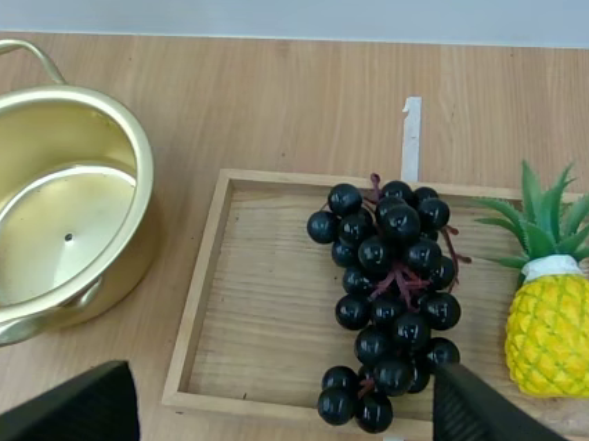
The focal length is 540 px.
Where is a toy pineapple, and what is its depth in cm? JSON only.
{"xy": [560, 344], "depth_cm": 26.6}
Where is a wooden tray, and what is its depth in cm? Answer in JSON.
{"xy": [260, 339], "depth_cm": 33.4}
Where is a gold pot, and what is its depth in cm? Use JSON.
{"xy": [26, 234], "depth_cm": 37.9}
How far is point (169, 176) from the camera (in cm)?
40.3
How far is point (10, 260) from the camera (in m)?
0.370
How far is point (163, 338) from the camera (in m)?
0.348
